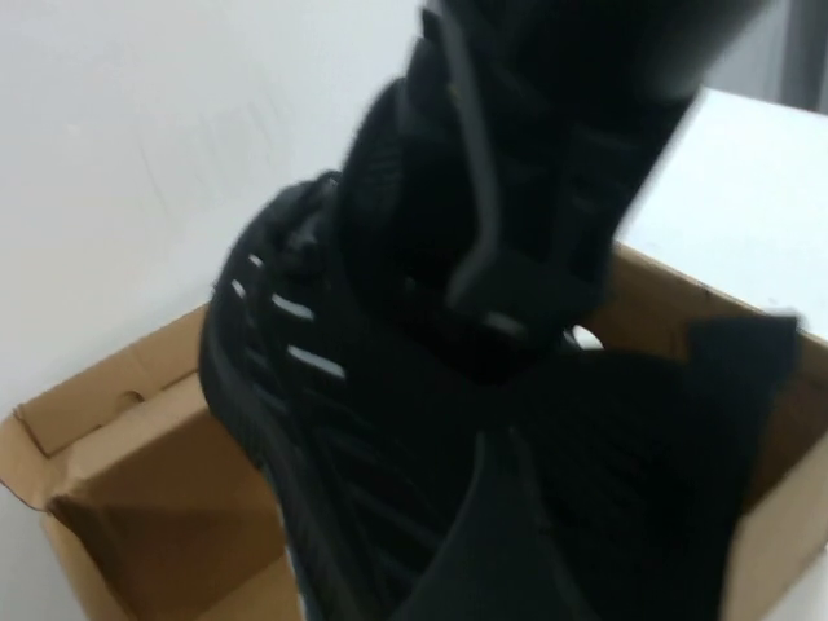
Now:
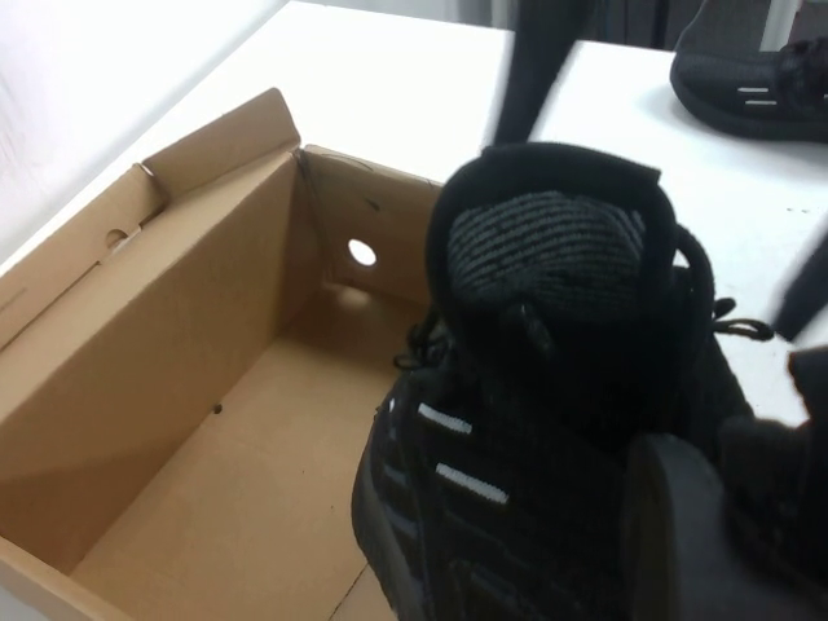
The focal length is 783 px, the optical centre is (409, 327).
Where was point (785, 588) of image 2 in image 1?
on the gripper
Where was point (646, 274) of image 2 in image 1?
moved
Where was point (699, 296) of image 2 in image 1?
moved
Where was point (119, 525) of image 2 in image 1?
[242, 586]
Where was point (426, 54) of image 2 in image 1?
[721, 135]
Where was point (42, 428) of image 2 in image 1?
[177, 464]
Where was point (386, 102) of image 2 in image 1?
[660, 181]
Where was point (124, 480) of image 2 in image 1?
[258, 538]
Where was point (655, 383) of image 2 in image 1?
moved
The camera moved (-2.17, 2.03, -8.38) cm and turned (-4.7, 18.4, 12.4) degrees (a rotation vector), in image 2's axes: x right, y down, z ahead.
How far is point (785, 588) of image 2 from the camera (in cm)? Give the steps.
Same point in image 1: it moves with the camera, so can't triangulate
Depth by eye ≈ 8.9 cm
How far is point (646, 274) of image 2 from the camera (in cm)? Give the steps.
Same point in image 1: it moved, so can't triangulate
Depth by eye ≈ 14.0 cm
